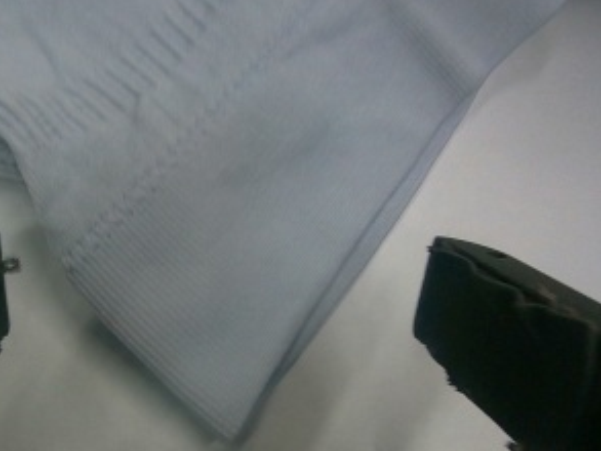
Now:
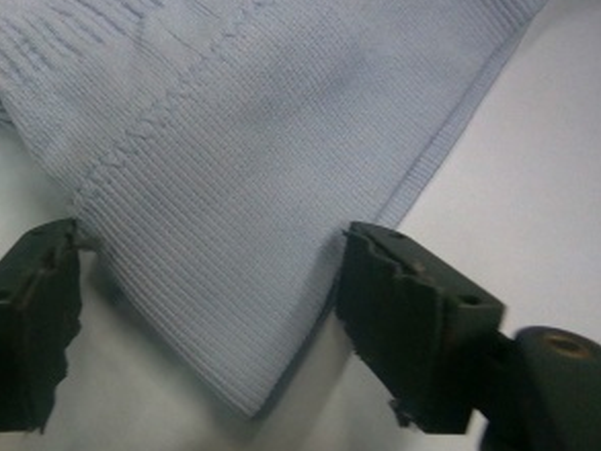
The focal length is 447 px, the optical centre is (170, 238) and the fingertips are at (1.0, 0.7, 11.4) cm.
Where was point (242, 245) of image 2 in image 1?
[221, 289]
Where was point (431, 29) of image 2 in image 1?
[389, 101]
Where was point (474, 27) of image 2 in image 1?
[427, 98]
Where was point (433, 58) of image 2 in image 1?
[391, 125]
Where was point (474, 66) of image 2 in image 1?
[428, 130]
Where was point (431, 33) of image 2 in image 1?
[389, 104]
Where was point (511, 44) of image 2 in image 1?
[461, 110]
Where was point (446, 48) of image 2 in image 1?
[402, 116]
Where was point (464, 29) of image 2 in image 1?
[418, 100]
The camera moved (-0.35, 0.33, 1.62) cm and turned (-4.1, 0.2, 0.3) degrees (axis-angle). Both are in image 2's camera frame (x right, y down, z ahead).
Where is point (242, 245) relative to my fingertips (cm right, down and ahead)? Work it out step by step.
In image 1: (221, 289)
Lens distortion: small
Without the rotation = (221, 289) rotated by (4.1, -0.2, -0.3) degrees = (219, 257)
Shift in x = 219 - 242 = -23 px
Pixels from centre = 219 - 170 = 49 px
Depth = (focal length * move right - pixels from centre * move ahead) / shift = (447 * (-0.35) - 49 * 1.62) / (-23) = (-156.45 - 79.38) / (-23) = -235.83 / (-23) = 10.3 cm
Right of the camera = (x - centre x) * depth / focal length = (242 - 170) * 10.3 / 447 = 1.7 cm
Down from the camera = (y - centre y) * depth / focal length = (245 - 238) * 10.3 / 447 = 0.2 cm
Offset = (right, down, depth) - fingertips = (1.7, 0.2, 10.3) - (1.0, 0.7, 11.4) = (0.7, -0.5, -1.1) cm
Between the fingers? yes
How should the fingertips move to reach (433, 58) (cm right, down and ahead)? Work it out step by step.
In image 1: (391, 125)
Lens distortion: small
Without the rotation = (391, 125) rotated by (4.1, -0.2, -0.3) degrees = (393, 89)
Shift in x = 393 - 433 = -40 px
Pixels from centre = 393 - 170 = 223 px
Depth = (focal length * move right - pixels from centre * move ahead) / shift = (447 * (-0.35) - 223 * 1.62) / (-40) = (-156.45 - 361.26) / (-40) = -517.71 / (-40) = 12.9 cm
Right of the camera: about 7.7 cm
Down from the camera: about -5.3 cm
Offset = (right, down, depth) - fingertips = (7.7, -5.3, 12.9) - (1.0, 0.7, 11.4) = (6.7, -6.0, 1.5) cm
Between the fingers? no
